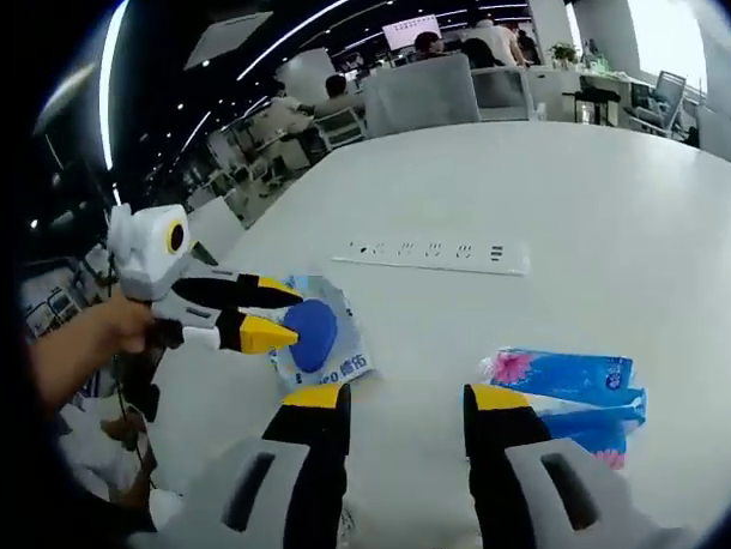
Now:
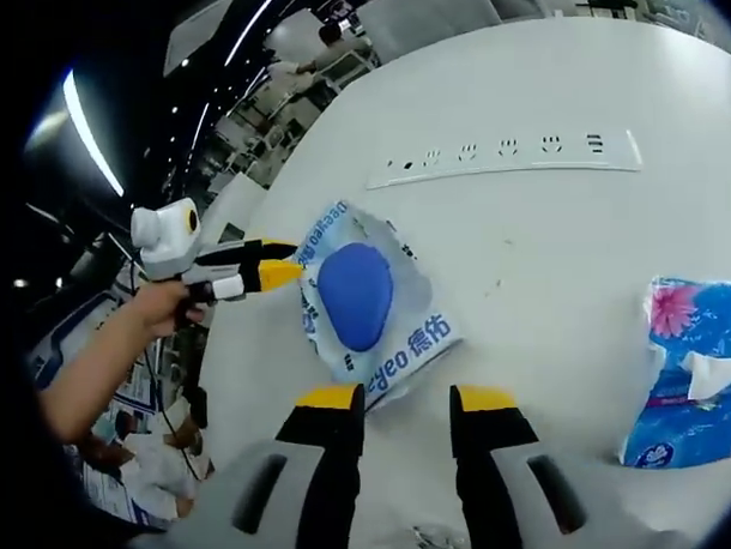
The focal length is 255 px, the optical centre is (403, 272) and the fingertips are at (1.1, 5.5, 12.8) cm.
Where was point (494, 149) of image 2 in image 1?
[423, 250]
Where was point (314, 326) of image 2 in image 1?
[276, 351]
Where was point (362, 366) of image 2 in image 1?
[307, 380]
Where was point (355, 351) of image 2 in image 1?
[304, 372]
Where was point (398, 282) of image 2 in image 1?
[340, 330]
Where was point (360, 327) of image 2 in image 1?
[310, 356]
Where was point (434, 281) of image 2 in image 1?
[363, 333]
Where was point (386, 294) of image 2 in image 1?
[331, 337]
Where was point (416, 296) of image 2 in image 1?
[350, 341]
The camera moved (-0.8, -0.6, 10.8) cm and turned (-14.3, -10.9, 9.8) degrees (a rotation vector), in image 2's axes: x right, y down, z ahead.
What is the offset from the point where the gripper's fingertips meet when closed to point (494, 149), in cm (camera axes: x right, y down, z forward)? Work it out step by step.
Same point in image 1: (423, 250)
Lens distortion: too large to triangulate
Depth ≈ 21.8 cm
Right of the camera ≈ 8.9 cm
Down from the camera ≈ -12.2 cm
From the fingertips = (right, down, depth) - fingertips = (8.9, -12.2, 21.8) - (1.1, 5.5, 12.8) = (7.8, -17.7, 9.0) cm
Is that point where the fingertips would close? no
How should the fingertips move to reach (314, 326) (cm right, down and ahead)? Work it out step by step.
Same point in image 1: (276, 351)
Lens distortion: too large to triangulate
Depth ≈ 22.6 cm
Right of the camera ≈ -8.4 cm
Down from the camera ≈ 5.1 cm
From the fingertips = (right, down, depth) - fingertips = (-8.4, 5.1, 22.6) - (1.1, 5.5, 12.8) = (-9.5, -0.4, 9.8) cm
Is that point where the fingertips would close? no
